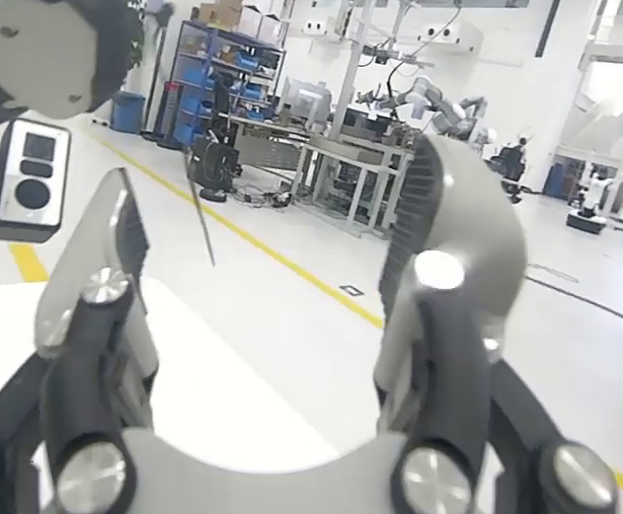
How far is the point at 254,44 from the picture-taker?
181.08 inches

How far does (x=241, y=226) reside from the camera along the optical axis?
3.404 m

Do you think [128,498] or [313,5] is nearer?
[128,498]

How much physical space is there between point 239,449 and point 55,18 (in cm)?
45.2

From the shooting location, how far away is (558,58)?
6.315m

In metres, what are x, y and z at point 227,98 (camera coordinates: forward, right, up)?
(4.313, -0.862, 1.626)

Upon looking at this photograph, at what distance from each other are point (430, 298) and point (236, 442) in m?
0.475

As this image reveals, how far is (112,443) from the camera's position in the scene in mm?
65

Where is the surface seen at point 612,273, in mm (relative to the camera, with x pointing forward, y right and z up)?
(5043, 3021, -75)

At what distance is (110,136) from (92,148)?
2.476 ft

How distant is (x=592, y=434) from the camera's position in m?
2.220

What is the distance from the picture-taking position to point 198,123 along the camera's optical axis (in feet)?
15.664

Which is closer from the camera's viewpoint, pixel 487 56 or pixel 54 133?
pixel 54 133

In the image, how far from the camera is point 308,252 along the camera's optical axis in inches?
131.24

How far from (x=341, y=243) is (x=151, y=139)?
112.37 inches

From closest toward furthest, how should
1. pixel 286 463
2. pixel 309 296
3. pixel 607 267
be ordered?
pixel 286 463 < pixel 309 296 < pixel 607 267

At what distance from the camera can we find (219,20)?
4.462m

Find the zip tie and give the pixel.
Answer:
[198,217]
